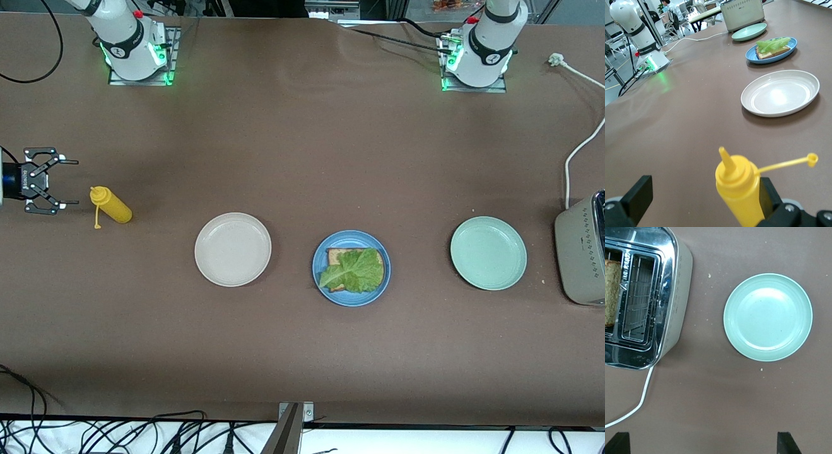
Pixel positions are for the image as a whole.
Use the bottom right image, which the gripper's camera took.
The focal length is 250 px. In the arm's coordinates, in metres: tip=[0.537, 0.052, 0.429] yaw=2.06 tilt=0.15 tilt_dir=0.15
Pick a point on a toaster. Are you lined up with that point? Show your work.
Toaster: at (673, 282)
Spot straight below the gripper: (724, 328)
Offset right in the picture ≈ -0.076 m
Offset up in the picture ≈ 0.103 m
Picture right, in the arm's axes = (cos(yaw), sin(yaw)) = (cos(2.06), sin(2.06)) = (-0.470, 0.883)
Picture up, in the arm's axes = (-sin(yaw), cos(yaw)) = (-0.883, -0.470)
Move = offset right · picture right + offset up · picture up = -0.076 · (-0.470, 0.883) + 0.103 · (-0.883, -0.470) = (-0.055, -0.116) m
Goal = tip + move = (0.537, 0.052) + (-0.055, -0.116) = (0.482, -0.064) m
Length of the move = √((-0.055)² + (-0.116)²) = 0.128 m
Lined up (within 0.02 m)? 0.128 ≥ 0.02, so no
